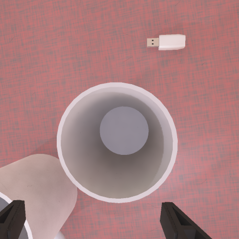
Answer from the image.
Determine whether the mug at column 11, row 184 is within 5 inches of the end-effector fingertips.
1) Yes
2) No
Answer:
1
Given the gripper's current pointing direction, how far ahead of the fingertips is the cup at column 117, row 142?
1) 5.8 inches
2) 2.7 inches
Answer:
1
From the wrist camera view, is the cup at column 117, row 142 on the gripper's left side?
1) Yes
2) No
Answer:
2
